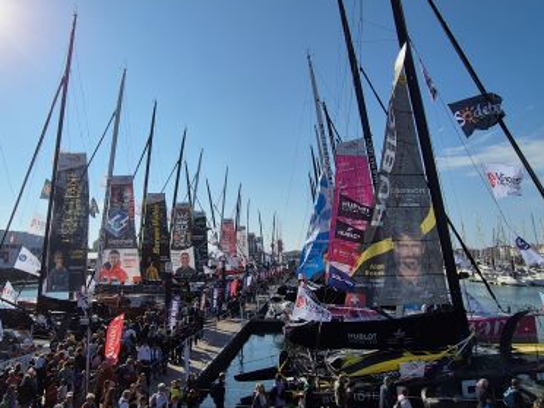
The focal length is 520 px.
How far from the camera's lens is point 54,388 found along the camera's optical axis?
44.8 ft

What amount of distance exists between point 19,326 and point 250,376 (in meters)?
10.7

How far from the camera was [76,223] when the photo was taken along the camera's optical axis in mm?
26618

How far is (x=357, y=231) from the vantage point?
20641 mm

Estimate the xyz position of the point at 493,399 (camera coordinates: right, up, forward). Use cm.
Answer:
(557, -495, 1370)

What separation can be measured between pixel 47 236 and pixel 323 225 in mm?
14382

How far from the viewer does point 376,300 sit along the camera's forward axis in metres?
15.4

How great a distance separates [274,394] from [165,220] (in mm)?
25524

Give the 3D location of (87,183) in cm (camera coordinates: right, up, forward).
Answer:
(-991, 109, 2724)

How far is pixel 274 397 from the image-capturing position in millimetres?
14539

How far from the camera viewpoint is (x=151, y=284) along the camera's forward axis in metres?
43.0

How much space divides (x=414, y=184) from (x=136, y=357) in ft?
41.0

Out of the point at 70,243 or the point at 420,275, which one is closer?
the point at 420,275

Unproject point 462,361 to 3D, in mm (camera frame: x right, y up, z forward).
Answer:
(5425, -4504, 15391)

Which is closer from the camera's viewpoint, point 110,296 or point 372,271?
point 372,271

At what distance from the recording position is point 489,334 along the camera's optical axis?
21828 millimetres

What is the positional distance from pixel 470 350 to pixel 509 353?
1.36 m

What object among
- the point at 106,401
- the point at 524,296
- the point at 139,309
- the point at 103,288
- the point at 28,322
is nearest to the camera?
the point at 106,401

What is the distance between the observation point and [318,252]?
92.0 feet

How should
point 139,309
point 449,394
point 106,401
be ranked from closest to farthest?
point 106,401, point 449,394, point 139,309

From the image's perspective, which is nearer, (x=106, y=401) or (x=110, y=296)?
(x=106, y=401)

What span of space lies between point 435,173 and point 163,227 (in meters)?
26.0

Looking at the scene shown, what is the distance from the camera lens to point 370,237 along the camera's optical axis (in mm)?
15789
